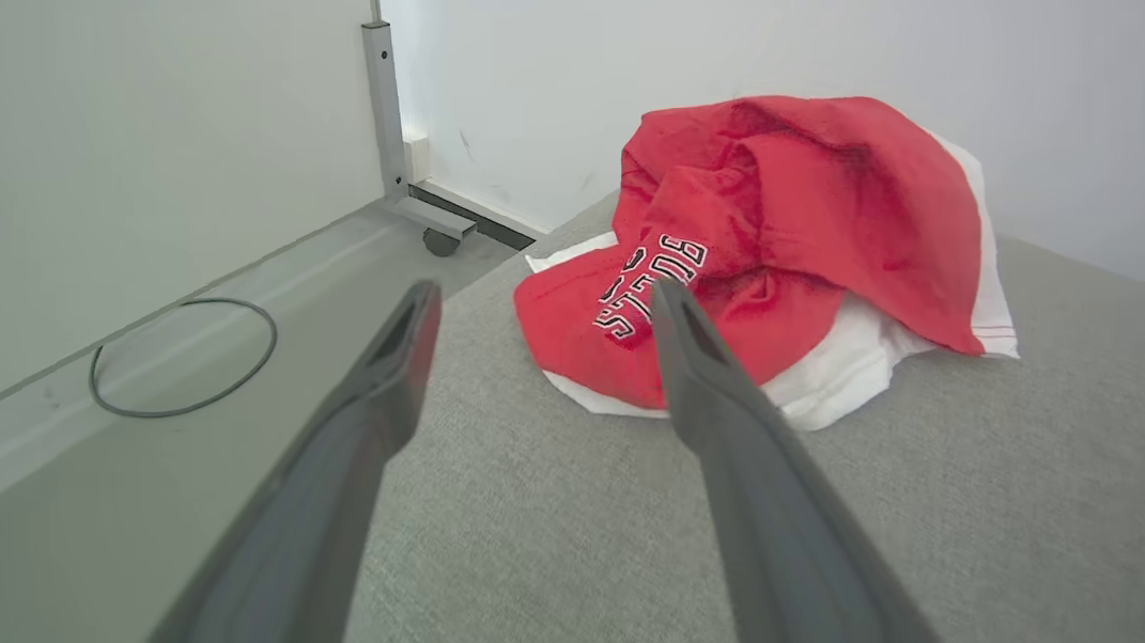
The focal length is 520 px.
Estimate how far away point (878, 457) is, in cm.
22.9
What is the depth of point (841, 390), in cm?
23.4
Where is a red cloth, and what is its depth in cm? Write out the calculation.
Position in the image: (799, 201)
Opposite edges: (523, 282), (977, 206)
Apparent size = √((977 - 523)² + (282 - 206)²) = 460 px
Physical size ≈ 23.8 cm
Depth = focal length · physical size / apparent size = 520 · 23.8 / 460 = 26.9 cm
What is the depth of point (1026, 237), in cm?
52.3
